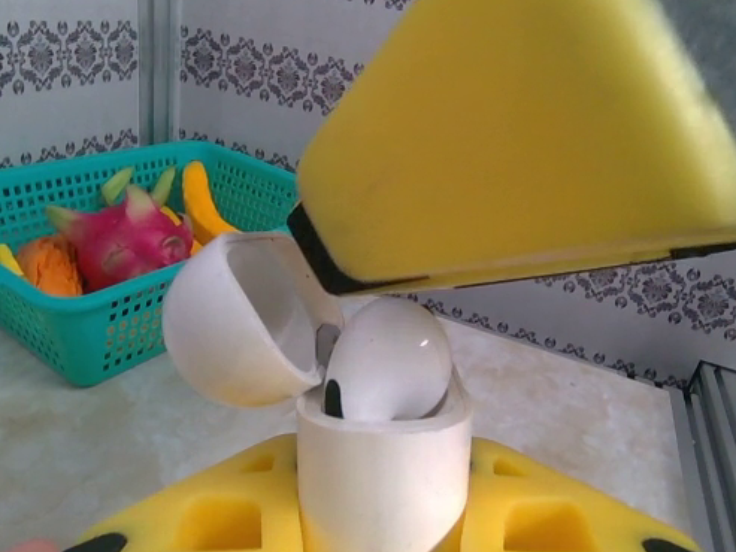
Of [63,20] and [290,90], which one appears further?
[290,90]

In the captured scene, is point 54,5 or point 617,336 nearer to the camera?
point 54,5

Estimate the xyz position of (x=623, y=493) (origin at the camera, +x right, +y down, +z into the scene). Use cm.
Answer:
(20.2, 17.2, 46.2)

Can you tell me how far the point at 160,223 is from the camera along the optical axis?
542mm

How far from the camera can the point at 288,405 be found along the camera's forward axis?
0.495 m

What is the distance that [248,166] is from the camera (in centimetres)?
70.6

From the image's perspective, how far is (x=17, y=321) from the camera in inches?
18.77

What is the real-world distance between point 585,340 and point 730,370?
0.515ft

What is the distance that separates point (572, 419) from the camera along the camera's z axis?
0.533m

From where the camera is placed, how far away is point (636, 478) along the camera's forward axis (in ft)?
1.574

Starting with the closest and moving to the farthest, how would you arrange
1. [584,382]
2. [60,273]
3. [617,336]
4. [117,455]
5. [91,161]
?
1. [117,455]
2. [60,273]
3. [584,382]
4. [91,161]
5. [617,336]

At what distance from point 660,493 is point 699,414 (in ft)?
0.545

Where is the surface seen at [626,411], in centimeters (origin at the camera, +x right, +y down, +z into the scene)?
(24.6, 12.9, 55.6)

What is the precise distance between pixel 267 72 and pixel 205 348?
2.309ft

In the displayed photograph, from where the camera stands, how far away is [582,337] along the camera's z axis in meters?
0.694

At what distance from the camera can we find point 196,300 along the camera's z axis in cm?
6.4

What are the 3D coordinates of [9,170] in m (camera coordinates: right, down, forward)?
(-0.351, -0.103, 0.573)

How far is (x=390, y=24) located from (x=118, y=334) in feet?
1.403

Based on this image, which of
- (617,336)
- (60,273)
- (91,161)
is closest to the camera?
(60,273)

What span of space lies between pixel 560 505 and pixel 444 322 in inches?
23.24

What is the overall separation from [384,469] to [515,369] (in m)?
0.554

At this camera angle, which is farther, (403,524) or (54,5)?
(54,5)

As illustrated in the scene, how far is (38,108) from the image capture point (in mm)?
620
